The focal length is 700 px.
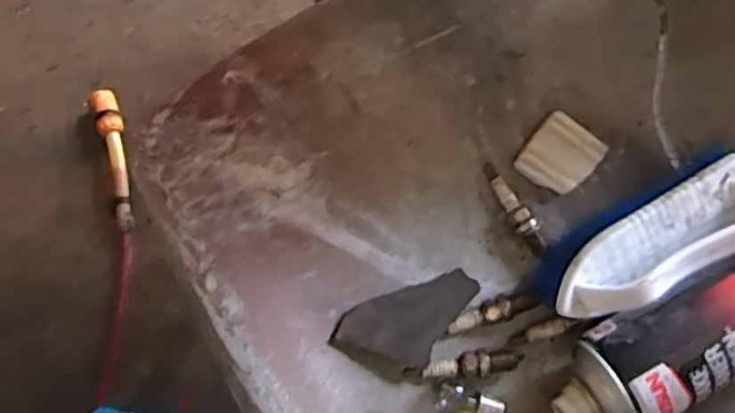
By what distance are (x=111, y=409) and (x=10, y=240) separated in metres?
0.280

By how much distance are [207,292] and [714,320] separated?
29.4 cm

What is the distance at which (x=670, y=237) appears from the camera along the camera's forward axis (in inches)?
17.13

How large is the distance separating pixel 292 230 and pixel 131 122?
562mm

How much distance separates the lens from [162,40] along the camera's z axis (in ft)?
3.149

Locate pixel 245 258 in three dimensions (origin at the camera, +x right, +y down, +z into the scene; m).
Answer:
(-0.076, 0.032, 0.432)

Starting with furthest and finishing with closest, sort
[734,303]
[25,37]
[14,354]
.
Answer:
1. [25,37]
2. [14,354]
3. [734,303]

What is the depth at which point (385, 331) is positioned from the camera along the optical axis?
0.438m

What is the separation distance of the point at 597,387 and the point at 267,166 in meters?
0.245

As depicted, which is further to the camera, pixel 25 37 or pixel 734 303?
pixel 25 37

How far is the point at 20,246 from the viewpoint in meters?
0.915

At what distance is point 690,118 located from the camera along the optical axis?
0.482m

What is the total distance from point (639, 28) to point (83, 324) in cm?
71.9

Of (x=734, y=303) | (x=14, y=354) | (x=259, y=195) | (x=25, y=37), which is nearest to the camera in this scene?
(x=734, y=303)

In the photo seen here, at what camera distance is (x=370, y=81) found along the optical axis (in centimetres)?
47.5

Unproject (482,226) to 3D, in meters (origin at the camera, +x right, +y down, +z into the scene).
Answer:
(0.078, 0.014, 0.473)

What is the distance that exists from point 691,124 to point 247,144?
0.998ft

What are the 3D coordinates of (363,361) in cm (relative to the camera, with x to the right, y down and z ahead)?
(-0.3, 9.8, 44.3)

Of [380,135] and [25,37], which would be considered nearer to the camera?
[380,135]

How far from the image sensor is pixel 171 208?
16.88 inches

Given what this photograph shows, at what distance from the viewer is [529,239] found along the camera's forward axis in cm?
46.3

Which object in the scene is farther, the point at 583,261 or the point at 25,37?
the point at 25,37

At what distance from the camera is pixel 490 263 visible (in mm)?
471
